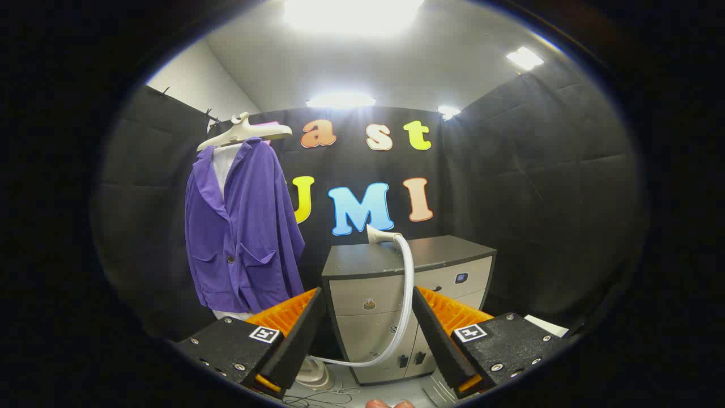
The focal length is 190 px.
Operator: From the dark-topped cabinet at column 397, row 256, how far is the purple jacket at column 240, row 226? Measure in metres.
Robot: 0.477 meters.
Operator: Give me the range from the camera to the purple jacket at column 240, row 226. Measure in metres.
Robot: 0.409 meters.
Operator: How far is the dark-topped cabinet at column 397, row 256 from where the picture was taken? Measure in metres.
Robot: 0.570 meters.
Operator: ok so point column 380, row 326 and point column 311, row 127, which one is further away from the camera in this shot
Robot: Point column 311, row 127.
